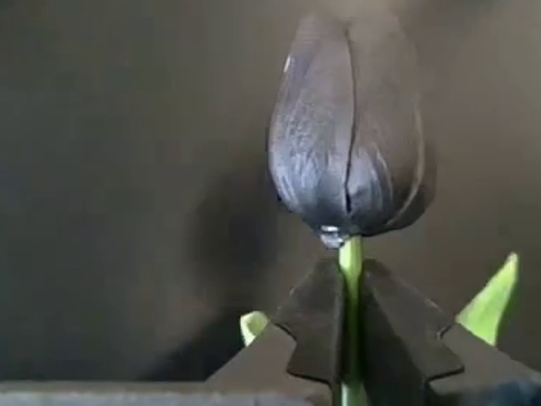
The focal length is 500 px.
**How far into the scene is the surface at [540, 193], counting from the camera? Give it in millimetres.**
Looks like 186 millimetres.

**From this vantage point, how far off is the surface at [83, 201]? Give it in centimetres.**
Roughly 13.9 centimetres from the viewpoint.

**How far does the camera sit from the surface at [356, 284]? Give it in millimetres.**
92 millimetres.

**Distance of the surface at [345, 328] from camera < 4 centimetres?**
nope

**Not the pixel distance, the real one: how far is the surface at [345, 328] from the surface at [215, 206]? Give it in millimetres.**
Around 73 millimetres.

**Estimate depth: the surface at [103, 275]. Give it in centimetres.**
13.6 centimetres or so.

